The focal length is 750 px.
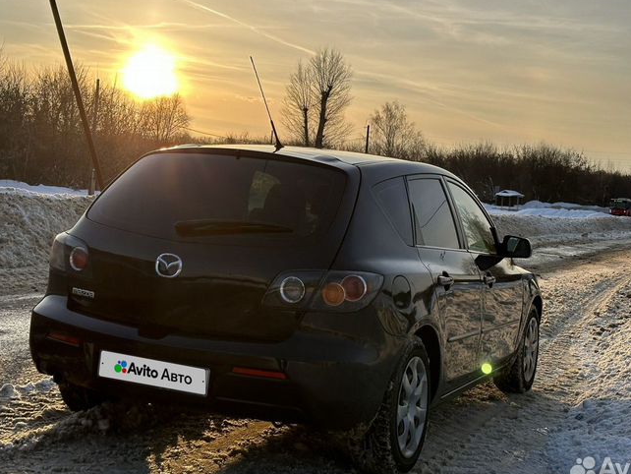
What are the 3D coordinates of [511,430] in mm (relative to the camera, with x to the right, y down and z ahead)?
(1306, 1286, 4976)

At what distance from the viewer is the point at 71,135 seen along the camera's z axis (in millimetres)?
38368

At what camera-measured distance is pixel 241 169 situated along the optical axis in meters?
3.90

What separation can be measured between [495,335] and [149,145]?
4268 cm

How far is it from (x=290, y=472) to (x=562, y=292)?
9.80m

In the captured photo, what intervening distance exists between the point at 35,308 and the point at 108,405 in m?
0.75

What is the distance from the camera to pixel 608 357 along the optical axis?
733 cm

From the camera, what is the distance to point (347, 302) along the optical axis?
3.40 m

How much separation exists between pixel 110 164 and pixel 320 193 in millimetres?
38186

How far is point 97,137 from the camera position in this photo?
41.1 meters

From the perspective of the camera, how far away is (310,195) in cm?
374

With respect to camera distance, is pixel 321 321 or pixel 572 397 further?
pixel 572 397

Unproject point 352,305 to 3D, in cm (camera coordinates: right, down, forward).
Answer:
(17, 31, 341)

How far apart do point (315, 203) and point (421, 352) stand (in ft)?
3.17

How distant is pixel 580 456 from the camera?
4353 millimetres

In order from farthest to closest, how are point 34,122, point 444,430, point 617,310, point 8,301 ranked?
point 34,122 → point 617,310 → point 8,301 → point 444,430

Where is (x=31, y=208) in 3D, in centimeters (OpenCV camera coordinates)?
(-509, -50, 1342)

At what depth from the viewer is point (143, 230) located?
12.1 feet

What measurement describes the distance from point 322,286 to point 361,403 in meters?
0.57

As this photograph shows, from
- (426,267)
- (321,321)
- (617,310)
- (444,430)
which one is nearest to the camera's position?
(321,321)

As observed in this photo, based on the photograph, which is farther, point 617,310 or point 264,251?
point 617,310

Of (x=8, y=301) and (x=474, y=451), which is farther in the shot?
(x=8, y=301)

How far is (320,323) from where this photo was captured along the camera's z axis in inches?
133
